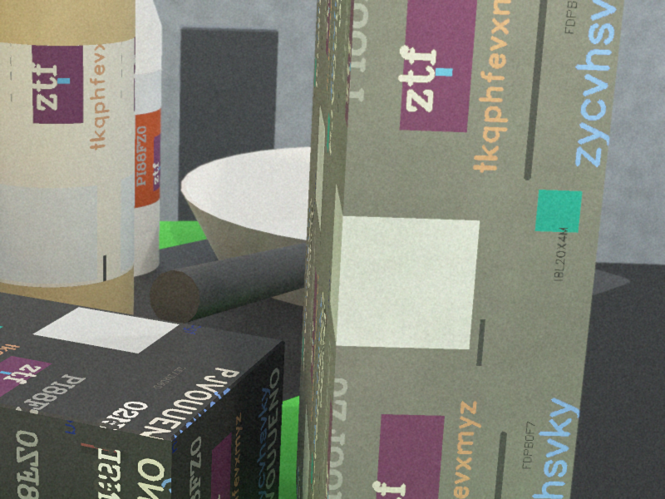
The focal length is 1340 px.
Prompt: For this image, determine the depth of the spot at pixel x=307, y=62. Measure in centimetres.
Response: Roughly 387.7 cm.

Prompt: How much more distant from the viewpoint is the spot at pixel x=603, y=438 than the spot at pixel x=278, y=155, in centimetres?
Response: Roughly 196.3 cm.

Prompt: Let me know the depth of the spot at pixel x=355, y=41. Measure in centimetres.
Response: Roughly 28.7 cm.

